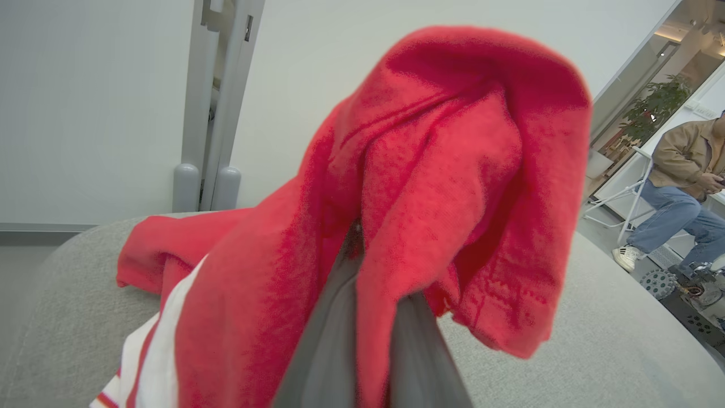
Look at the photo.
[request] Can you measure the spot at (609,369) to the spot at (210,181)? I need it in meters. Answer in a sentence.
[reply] They're about 0.688 m apart.
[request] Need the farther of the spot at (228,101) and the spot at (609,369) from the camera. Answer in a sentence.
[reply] The spot at (228,101) is further away.
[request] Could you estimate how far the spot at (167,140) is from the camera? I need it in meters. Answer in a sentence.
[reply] I'd estimate 0.456 m.
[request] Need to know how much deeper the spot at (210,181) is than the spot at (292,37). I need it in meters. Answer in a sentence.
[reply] The spot at (210,181) sits 0.105 m further back.
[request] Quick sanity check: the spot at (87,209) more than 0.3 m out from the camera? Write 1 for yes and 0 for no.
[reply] 1
